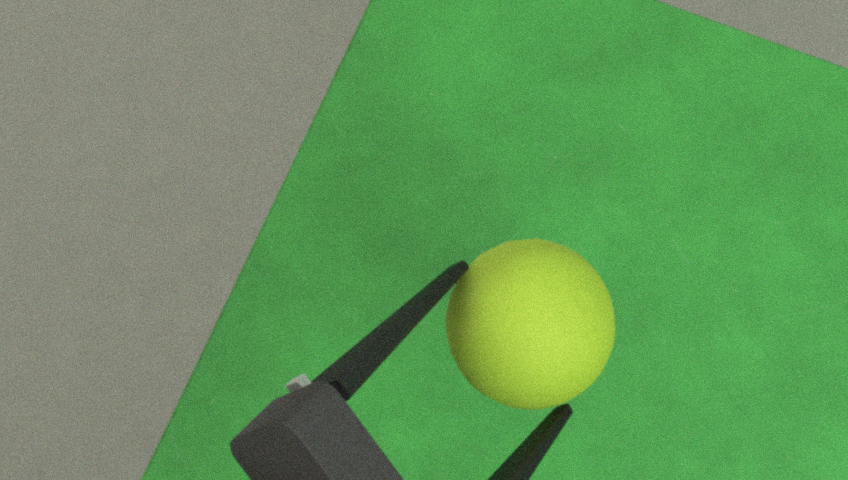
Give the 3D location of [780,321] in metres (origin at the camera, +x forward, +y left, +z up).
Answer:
(0.993, -0.193, -0.044)

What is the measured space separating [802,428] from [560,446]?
0.423ft

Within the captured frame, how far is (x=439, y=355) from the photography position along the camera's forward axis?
0.986 m

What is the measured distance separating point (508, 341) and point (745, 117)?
28.3 centimetres

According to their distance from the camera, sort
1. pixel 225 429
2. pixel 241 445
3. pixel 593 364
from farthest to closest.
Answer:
pixel 225 429, pixel 593 364, pixel 241 445

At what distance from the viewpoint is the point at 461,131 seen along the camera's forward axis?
1034 mm

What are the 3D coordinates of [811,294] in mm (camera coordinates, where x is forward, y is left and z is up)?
(999, -211, -30)

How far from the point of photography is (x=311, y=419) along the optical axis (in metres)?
0.741

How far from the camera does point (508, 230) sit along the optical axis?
1012mm

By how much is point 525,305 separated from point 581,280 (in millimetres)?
33

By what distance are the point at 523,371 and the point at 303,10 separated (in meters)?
1.238

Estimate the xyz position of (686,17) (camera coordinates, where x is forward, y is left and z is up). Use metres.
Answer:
(1.060, -0.152, 0.129)

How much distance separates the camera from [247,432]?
756mm

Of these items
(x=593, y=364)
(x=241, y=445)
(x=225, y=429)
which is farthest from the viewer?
(x=225, y=429)

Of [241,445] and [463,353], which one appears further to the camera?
[463,353]

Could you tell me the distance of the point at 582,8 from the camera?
41.83 inches

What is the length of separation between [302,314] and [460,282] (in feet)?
0.553

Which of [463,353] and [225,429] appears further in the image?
[225,429]

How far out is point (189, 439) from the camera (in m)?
0.969

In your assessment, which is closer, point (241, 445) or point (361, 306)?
point (241, 445)

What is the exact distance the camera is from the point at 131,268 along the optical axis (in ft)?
6.236

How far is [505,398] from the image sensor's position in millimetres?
842

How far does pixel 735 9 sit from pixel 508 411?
113.2 centimetres
